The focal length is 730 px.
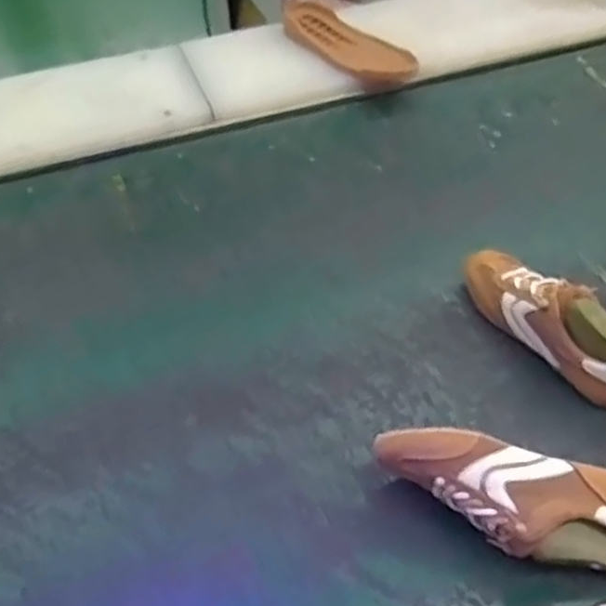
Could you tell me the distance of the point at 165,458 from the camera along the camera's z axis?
74.1cm

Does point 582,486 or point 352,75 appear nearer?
point 582,486

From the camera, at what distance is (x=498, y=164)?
1109 millimetres

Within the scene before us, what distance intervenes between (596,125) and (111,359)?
0.83 metres

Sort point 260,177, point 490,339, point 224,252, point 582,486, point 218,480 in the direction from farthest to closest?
point 260,177 > point 224,252 > point 490,339 > point 218,480 > point 582,486

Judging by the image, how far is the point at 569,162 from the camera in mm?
1116

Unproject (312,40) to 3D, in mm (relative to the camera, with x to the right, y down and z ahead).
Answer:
(17, -452, 1259)

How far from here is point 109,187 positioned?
1.08 metres

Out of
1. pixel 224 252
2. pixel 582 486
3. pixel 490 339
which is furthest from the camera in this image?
pixel 224 252

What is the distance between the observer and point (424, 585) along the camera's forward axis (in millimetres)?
648

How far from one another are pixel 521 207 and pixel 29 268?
2.242ft

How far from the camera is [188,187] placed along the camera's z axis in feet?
3.55

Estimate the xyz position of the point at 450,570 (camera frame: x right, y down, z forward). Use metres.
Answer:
(0.134, 0.243, 0.659)

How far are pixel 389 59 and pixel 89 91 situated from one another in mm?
492

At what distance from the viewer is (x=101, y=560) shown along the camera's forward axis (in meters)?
0.68

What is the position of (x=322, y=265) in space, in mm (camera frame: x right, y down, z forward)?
(26, -49, 954)

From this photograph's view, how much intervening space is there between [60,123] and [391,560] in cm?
83.5

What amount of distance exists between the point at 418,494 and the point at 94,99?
0.80 meters

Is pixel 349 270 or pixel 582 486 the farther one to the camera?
pixel 349 270

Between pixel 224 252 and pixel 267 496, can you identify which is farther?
pixel 224 252

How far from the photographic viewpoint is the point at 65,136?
1128mm

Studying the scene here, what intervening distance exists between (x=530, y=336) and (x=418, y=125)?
0.45 m

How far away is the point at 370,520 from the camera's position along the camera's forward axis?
2.276 feet
